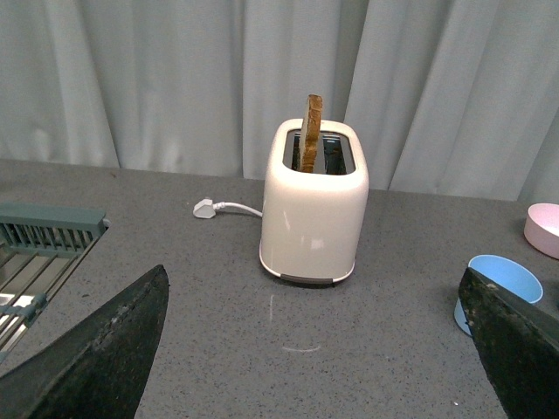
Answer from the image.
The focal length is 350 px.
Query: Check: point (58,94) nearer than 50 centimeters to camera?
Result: No.
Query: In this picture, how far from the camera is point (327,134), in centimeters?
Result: 52.0 centimeters.
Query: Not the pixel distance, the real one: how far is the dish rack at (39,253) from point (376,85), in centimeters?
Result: 64.9 centimeters.
